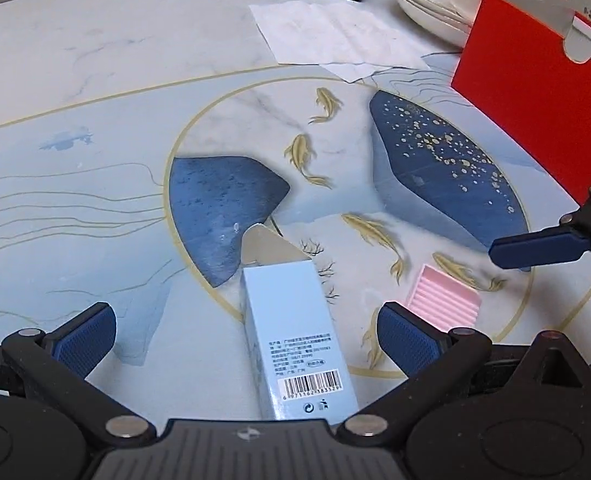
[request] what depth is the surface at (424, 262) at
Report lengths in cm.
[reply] 22.3 centimetres
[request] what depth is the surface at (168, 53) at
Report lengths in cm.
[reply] 31.7 centimetres
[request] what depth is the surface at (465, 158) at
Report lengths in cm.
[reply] 29.5 centimetres
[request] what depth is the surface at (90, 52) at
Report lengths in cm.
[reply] 30.3 centimetres
